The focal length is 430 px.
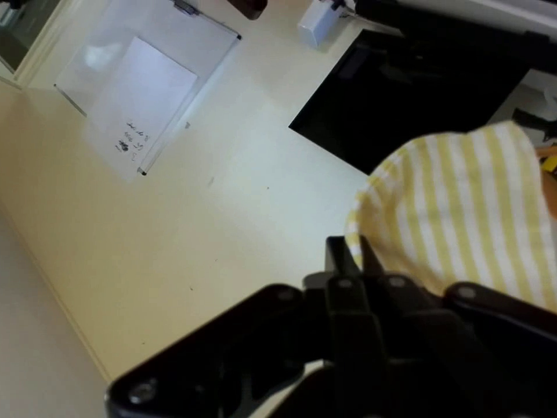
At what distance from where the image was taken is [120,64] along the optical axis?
2317 millimetres

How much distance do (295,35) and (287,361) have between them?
80.45 inches

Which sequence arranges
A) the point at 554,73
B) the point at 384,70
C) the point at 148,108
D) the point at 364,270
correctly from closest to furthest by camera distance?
the point at 364,270 → the point at 554,73 → the point at 384,70 → the point at 148,108

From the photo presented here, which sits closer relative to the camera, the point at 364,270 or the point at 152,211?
the point at 364,270

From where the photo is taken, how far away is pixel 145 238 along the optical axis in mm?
2041

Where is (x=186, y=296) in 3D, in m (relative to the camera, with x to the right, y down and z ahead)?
(-0.413, 0.392, 1.900)

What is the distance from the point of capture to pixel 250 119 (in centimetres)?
197.4

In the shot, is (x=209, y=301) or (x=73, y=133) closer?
(x=209, y=301)

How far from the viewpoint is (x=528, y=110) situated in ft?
4.457

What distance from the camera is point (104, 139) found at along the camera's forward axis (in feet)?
7.433

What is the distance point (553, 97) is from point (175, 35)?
1.727 metres

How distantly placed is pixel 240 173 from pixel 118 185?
69.1 cm

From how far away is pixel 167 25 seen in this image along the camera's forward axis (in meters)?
2.238

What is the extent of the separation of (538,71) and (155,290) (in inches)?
66.32

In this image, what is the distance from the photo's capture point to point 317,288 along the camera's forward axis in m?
0.134

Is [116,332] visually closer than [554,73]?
No

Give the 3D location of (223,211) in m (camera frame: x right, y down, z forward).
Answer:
(-0.251, 0.009, 1.920)

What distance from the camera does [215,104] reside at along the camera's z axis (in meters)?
2.062

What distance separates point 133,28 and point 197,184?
1.019m

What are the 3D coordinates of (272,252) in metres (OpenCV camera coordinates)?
(-0.024, 0.183, 1.796)

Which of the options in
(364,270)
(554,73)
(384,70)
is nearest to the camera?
(364,270)

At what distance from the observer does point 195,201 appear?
198.4 centimetres

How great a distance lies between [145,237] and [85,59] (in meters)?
1.160
